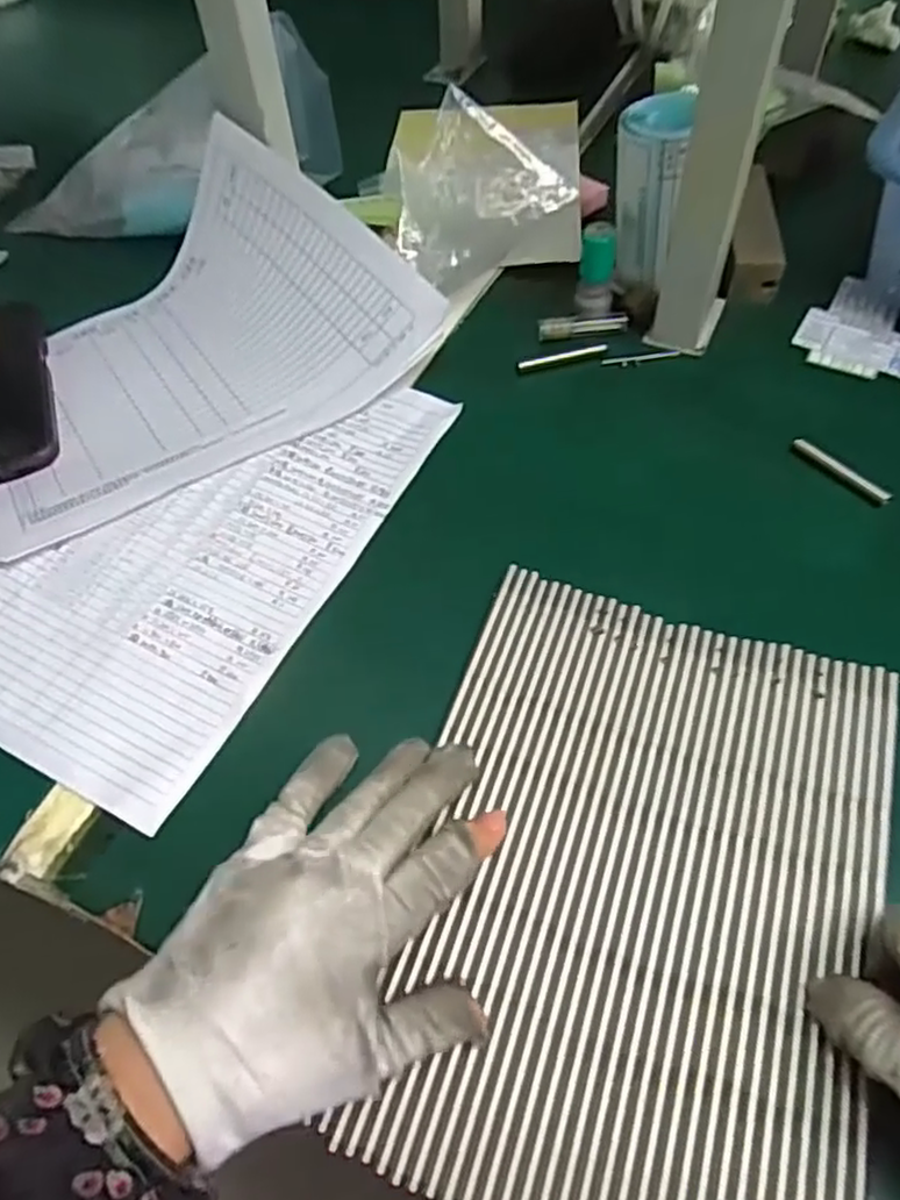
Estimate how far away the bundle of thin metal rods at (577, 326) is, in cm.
49.6
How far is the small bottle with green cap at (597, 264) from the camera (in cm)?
48.1
